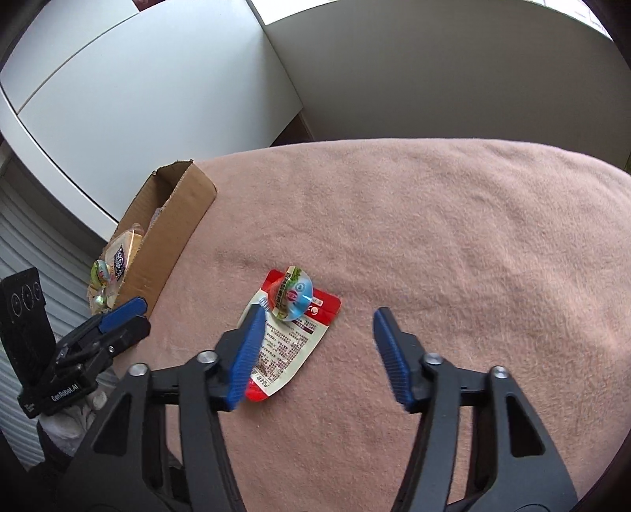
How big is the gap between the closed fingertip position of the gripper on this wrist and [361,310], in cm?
5.1

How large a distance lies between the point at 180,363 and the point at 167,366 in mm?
23

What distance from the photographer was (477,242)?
0.504 ft

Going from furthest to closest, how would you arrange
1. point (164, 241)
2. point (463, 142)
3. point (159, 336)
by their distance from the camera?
point (164, 241), point (159, 336), point (463, 142)

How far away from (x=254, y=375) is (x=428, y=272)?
146 mm

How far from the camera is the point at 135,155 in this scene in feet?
1.090

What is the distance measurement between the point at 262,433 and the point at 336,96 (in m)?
0.760

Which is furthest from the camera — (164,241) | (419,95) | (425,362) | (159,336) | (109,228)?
(419,95)

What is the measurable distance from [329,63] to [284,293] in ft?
2.113

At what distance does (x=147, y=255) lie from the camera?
0.792 feet

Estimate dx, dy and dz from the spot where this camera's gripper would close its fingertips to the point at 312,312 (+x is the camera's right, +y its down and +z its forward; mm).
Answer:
(-4, 10, 45)

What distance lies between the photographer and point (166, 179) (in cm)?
37.2

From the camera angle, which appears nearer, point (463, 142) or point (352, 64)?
point (463, 142)

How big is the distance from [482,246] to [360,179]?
0.432ft

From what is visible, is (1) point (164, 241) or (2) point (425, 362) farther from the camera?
(1) point (164, 241)

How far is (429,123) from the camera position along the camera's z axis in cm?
55.2

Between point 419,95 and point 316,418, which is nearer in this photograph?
point 316,418

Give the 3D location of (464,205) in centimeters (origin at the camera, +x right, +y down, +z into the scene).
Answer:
(12.3, -3.7, 17.3)

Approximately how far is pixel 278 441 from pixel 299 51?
0.789 meters

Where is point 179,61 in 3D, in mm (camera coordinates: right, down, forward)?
(-287, -395, 332)

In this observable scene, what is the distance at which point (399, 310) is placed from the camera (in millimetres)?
157

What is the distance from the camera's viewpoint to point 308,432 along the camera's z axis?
13.2 centimetres

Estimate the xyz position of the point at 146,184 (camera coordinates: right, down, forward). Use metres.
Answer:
(-0.308, -0.119, 0.351)

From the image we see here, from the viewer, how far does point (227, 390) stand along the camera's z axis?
6.6cm

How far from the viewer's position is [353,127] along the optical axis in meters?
0.691

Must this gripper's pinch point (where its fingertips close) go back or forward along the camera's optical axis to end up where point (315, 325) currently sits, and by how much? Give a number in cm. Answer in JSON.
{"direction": "forward", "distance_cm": 4.0}

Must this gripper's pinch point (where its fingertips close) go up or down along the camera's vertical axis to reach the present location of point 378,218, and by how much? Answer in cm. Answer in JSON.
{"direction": "up", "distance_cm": 6.3}
